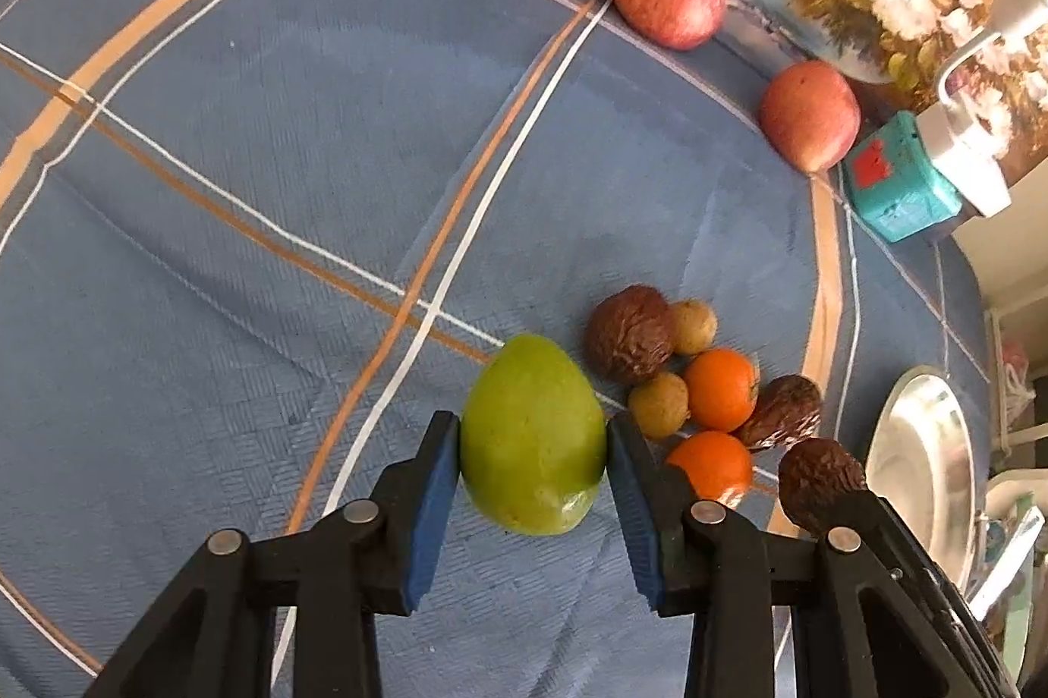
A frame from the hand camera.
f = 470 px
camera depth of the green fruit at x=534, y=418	0.106 m
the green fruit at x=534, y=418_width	0.036 m
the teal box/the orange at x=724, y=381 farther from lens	the teal box
